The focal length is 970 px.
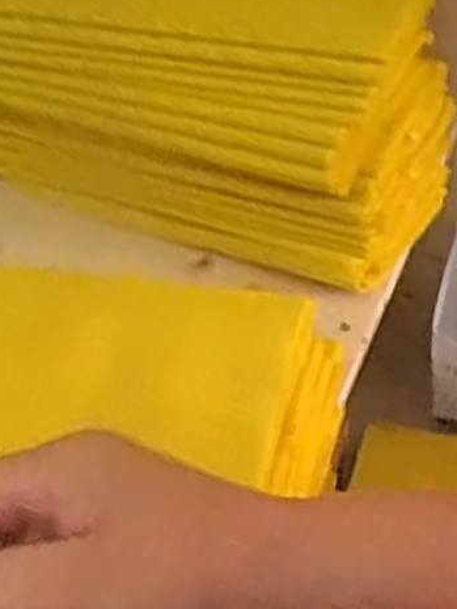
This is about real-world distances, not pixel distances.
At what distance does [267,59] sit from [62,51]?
0.460 feet

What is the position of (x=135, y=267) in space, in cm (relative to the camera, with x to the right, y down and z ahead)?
(-6.4, -2.5, 67.0)

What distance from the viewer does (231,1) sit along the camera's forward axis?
65.7 centimetres

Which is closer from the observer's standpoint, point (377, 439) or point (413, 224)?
point (413, 224)

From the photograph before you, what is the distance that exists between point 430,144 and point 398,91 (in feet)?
0.186

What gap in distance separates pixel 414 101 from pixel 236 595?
1.448ft

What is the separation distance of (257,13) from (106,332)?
0.253 meters

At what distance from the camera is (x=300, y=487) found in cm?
47.8

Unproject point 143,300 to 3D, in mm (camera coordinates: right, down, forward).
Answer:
(-48, -2, 543)

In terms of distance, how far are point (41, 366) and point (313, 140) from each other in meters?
0.207

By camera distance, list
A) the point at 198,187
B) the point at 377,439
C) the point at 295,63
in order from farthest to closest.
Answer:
the point at 377,439 > the point at 198,187 > the point at 295,63

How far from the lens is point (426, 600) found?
304 mm

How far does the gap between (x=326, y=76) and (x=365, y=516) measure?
337 mm

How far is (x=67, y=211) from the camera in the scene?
28.37 inches

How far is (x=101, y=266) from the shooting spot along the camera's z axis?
68.0 centimetres

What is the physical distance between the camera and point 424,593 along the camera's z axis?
0.996ft

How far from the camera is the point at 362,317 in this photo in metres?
0.610

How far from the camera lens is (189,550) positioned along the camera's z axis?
29.5cm

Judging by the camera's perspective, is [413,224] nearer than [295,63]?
No

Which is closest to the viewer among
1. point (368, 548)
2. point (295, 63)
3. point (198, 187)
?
point (368, 548)

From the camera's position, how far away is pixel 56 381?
0.539 metres

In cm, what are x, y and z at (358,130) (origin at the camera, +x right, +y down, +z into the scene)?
(7.6, -10.2, 57.7)

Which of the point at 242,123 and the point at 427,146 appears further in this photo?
the point at 427,146
